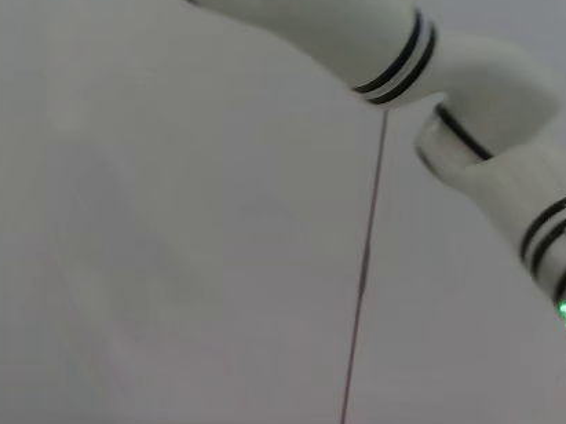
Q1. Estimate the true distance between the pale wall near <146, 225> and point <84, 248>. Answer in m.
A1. 0.057

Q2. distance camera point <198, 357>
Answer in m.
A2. 0.765

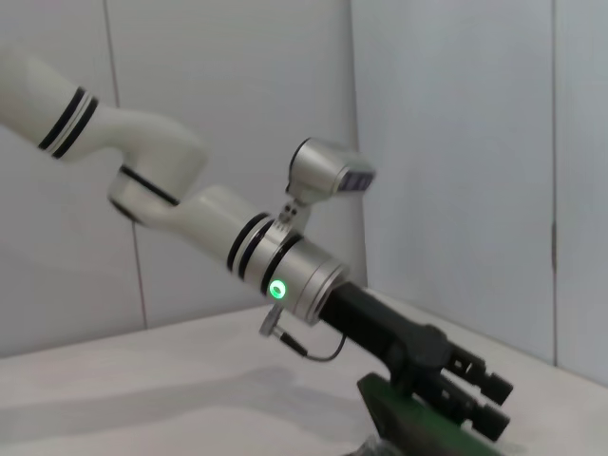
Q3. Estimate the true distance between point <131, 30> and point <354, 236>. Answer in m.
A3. 0.460

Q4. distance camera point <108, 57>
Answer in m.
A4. 0.756

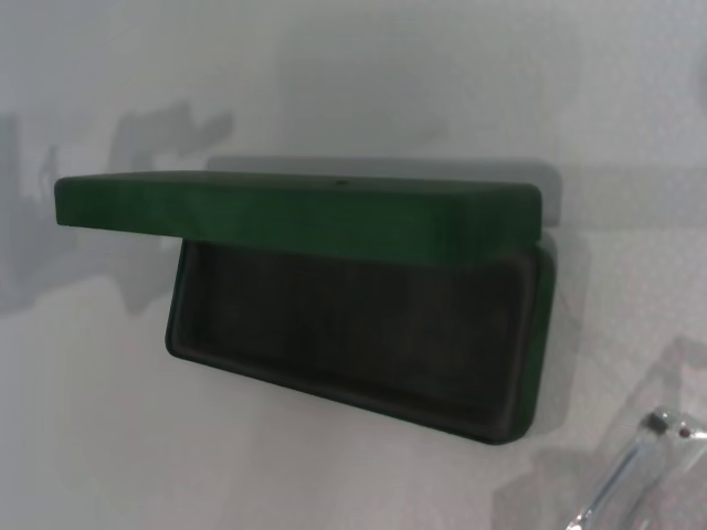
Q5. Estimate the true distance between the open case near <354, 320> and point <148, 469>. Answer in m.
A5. 0.127

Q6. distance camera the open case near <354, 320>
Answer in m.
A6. 0.244

